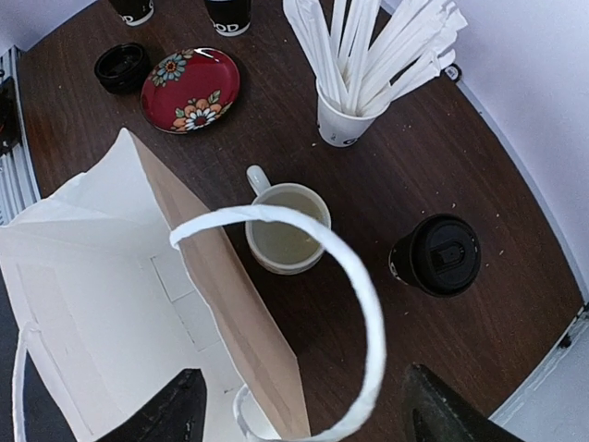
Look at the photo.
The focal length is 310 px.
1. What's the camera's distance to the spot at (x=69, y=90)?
about 44 cm
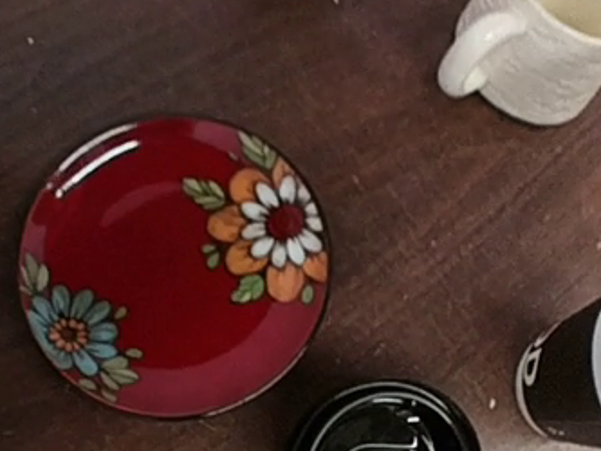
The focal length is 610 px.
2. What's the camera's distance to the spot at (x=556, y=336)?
about 27 cm
